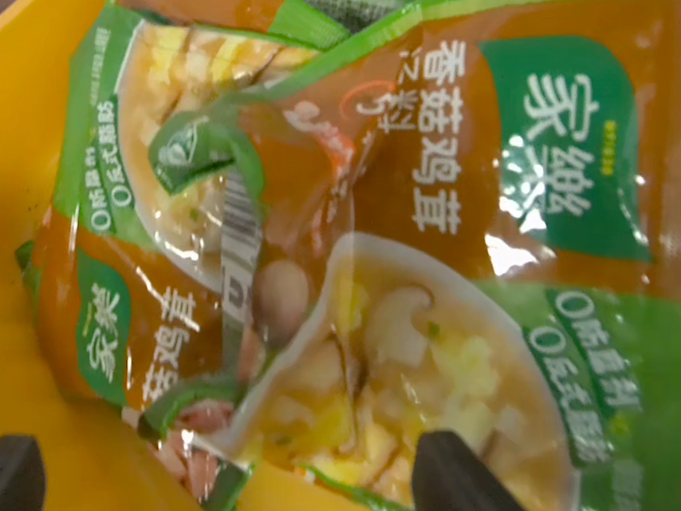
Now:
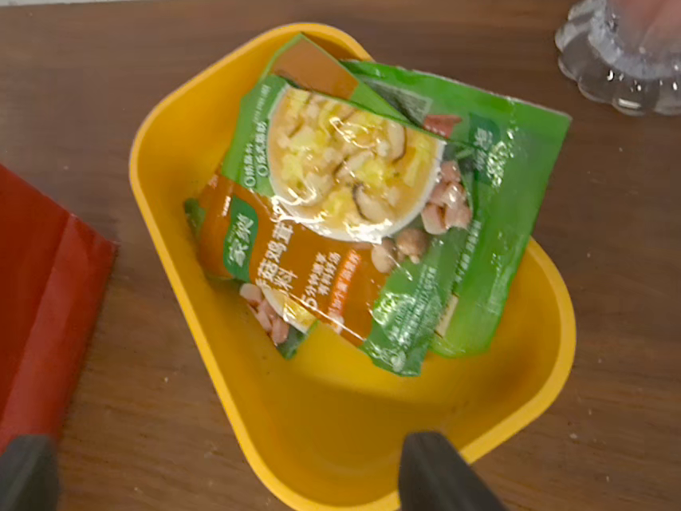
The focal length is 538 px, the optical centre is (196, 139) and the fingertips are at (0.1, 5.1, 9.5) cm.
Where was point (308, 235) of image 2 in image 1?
[227, 311]
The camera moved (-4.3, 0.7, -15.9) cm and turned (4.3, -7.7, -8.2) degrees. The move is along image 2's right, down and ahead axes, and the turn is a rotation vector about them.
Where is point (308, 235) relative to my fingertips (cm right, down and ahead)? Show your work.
In image 1: (227, 311)
Lens distortion: small
Without the rotation = (227, 311) rotated by (-4.3, 7.7, 8.2) degrees = (273, 368)
Shift in y = 368 - 235 = 133 px
Pixels from centre = 368 - 139 = 229 px
Depth = (focal length · move down - pixels from centre · move ahead) / shift = (538 · 0.7 - 229 · (-15.9)) / 133 = (376.6 - (-3641.1)) / 133 = 4017.7 / 133 = 30.2 cm
Right of the camera ≈ 6.3 cm
Down from the camera ≈ 5.0 cm
Offset = (right, down, depth) - fingertips = (6.3, 5.0, 30.2) - (0.1, 5.1, 9.5) = (6.2, -0.1, 20.7) cm
Between the fingers? no
